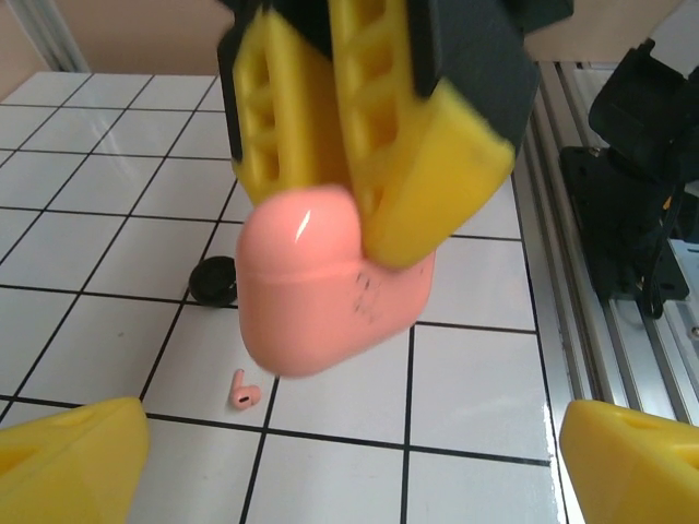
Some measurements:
| camera depth of the desk at (470, 393) | 0.315 m |
| viewer distance to pixel (106, 82) | 0.641 m |
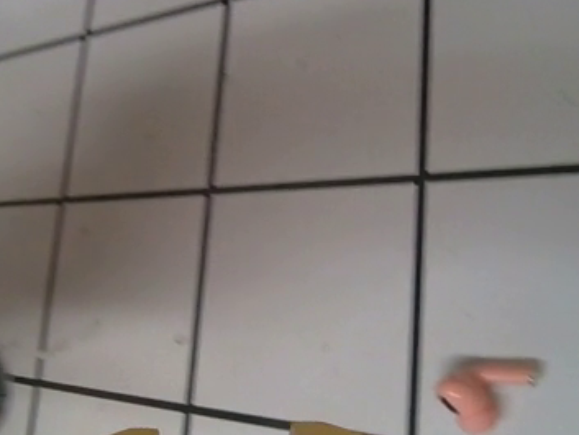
| camera depth of the pink earbud at (484, 391) | 0.231 m |
| viewer distance to pixel (350, 117) | 0.280 m |
